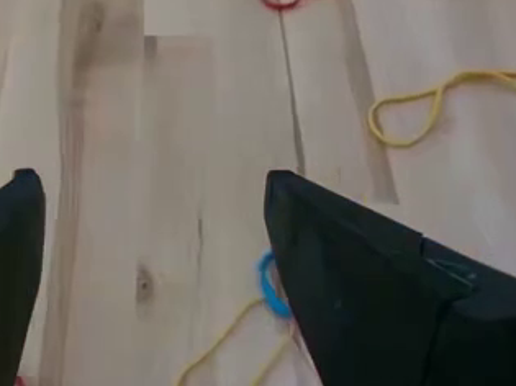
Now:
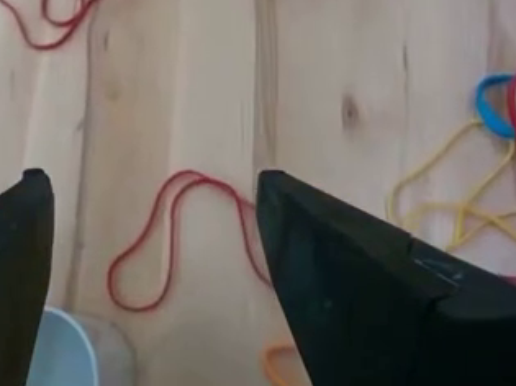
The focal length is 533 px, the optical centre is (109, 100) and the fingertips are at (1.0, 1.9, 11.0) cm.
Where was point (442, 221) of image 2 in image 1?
out of view
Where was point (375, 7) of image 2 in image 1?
[174, 171]
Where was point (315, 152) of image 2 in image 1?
[109, 326]
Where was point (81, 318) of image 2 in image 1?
out of view
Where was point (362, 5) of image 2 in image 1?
[162, 167]
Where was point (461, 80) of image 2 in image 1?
[247, 254]
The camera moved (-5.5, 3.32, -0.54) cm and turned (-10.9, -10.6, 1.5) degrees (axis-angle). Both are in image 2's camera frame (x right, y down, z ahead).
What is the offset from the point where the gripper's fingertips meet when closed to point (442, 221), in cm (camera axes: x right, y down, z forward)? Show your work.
In image 1: out of view, so can't triangulate
Depth by eye ~ 24.0 cm
Right of the camera ~ 15.2 cm
Down from the camera ~ 5.6 cm
From the fingertips = (right, down, depth) - fingertips = (15.2, 5.6, 24.0) - (1.0, 1.9, 11.0) = (14.2, 3.7, 13.0) cm
Between the fingers? no
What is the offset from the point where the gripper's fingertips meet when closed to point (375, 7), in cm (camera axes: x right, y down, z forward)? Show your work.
In image 1: (174, 171)
Lens distortion: small
With the camera's turn undone = (174, 171) rotated by (10.9, 10.6, -1.5) degrees = (278, 67)
Disparity in x = 278 - 375 = -97 px
Pixels from centre = 278 - 109 = 169 px
Depth = (focal length * move right - pixels from centre * move ahead) / disparity = (533 * (-5.5) - 169 * (-0.54)) / (-97) = (-2931.5 - (-91.26)) / (-97) = -2840.24 / (-97) = 29.3 cm
Right of the camera ~ 14.8 cm
Down from the camera ~ -5.2 cm
From the fingertips = (right, down, depth) - fingertips = (14.8, -5.2, 29.3) - (1.0, 1.9, 11.0) = (13.8, -7.1, 18.3) cm
Between the fingers? no
